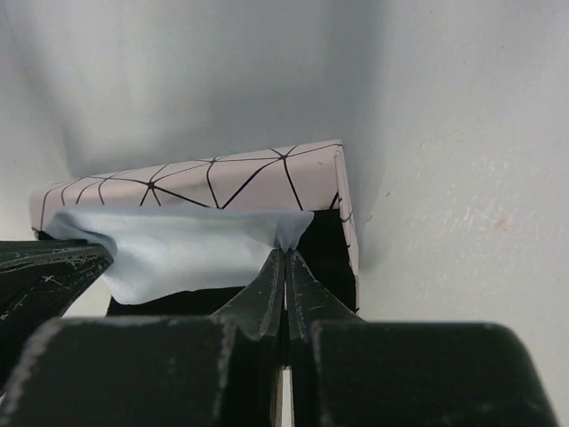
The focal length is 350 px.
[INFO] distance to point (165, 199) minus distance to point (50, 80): -0.024 m
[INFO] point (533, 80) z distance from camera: 0.126 m
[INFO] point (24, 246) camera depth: 0.146 m
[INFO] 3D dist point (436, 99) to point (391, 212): 0.052 m
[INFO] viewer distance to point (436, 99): 0.138 m
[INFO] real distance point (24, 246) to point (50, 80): 0.093 m
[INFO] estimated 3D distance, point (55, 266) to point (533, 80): 0.210 m
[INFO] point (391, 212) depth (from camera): 0.162 m
